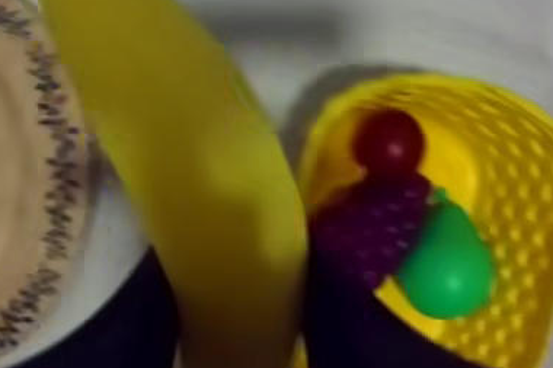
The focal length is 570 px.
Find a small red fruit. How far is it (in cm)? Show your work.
Position in the image: (390, 141)
Endpoints: (352, 142), (424, 142)
Size in the image = 424 - 352 = 72 px
Physical size ≈ 4.6 cm
Distance = focal length · physical size / size in the image = 570 · 4.6 / 72 = 36.4 cm
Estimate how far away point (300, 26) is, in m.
0.39
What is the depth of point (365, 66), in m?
0.40
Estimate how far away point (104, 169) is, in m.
0.38
